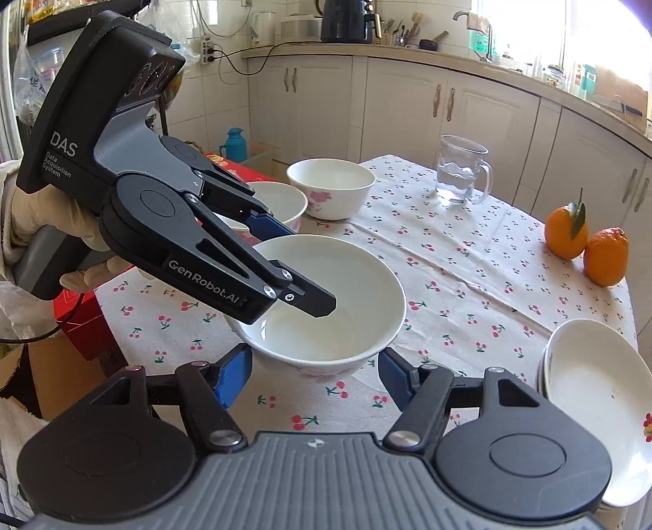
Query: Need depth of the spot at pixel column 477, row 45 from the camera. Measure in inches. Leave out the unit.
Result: 40
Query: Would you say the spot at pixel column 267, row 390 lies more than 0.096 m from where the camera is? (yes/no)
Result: Yes
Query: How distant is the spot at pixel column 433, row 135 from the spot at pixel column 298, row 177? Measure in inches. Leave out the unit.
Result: 38
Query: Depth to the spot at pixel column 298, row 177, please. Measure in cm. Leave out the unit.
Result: 38
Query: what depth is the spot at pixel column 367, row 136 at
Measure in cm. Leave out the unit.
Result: 129
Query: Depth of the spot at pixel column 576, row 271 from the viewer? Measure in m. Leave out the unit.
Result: 0.33
